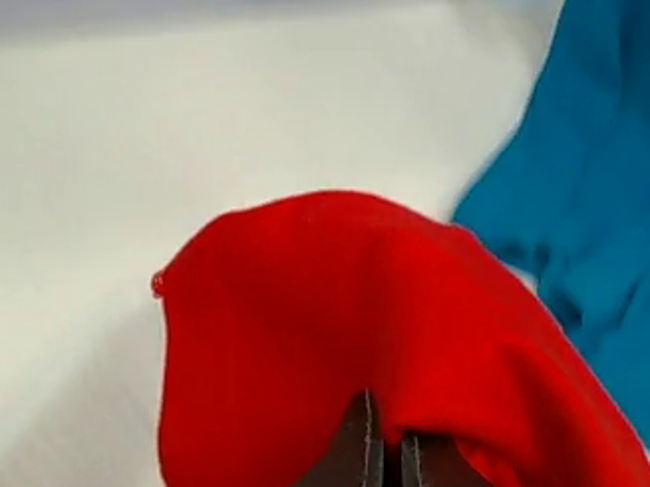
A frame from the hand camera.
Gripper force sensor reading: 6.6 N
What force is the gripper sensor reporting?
6.6 N
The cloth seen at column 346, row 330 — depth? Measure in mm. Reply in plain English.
The cloth seen at column 346, row 330 is at a depth of 144 mm.
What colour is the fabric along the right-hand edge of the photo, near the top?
The fabric there is blue.
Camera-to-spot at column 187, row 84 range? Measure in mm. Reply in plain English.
Seen from the camera, the spot at column 187, row 84 lies at a depth of 674 mm.
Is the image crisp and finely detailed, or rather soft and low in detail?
The image is rather soft and low in detail.
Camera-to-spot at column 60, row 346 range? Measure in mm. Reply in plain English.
Looking through the camera, the spot at column 60, row 346 is about 508 mm away.
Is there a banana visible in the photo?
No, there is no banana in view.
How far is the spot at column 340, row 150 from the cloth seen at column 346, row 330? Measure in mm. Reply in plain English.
The distance of the spot at column 340, row 150 from the cloth seen at column 346, row 330 is about 497 mm.
